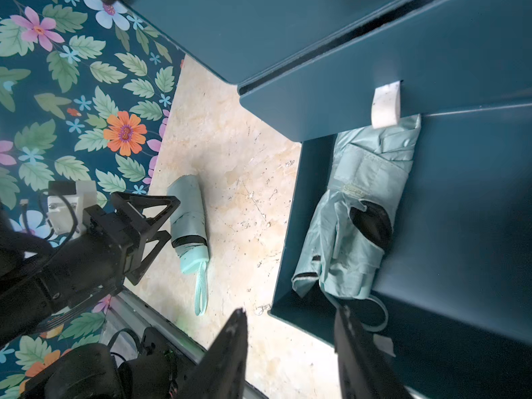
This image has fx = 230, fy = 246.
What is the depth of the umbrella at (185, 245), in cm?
37.5
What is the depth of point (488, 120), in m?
0.18
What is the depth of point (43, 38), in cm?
46.5
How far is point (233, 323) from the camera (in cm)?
8.2
